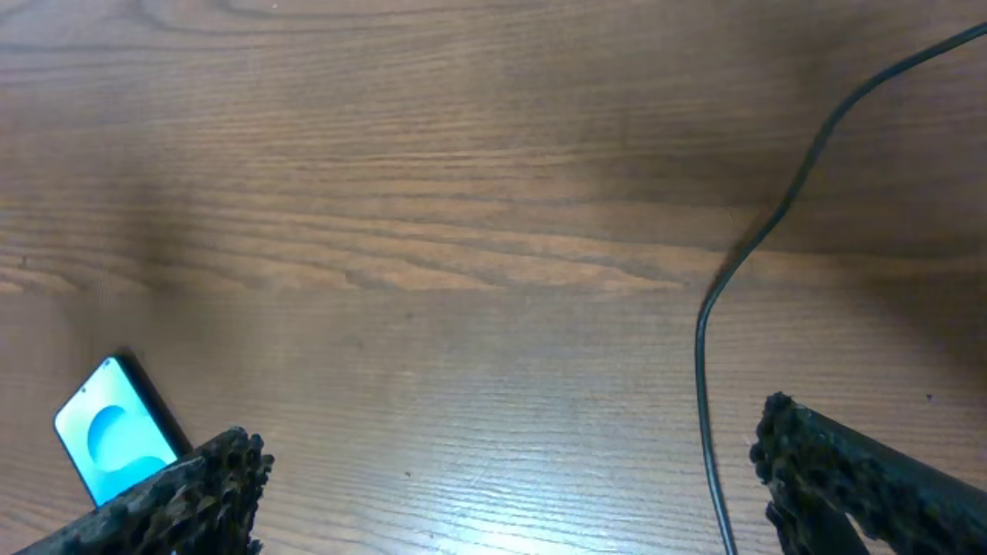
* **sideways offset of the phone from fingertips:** 10.3 in to the left
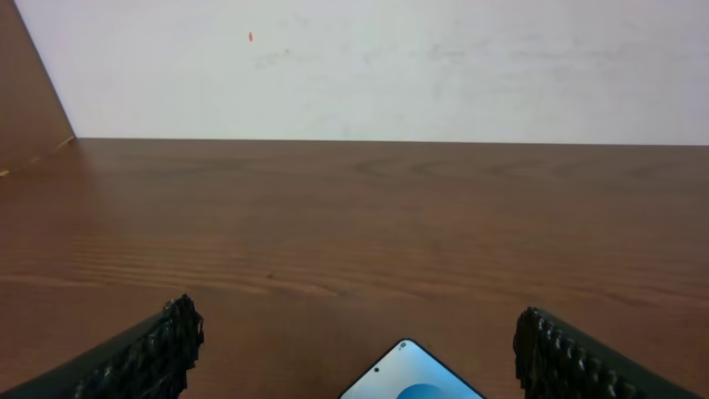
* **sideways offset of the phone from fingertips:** 1.4 in to the right
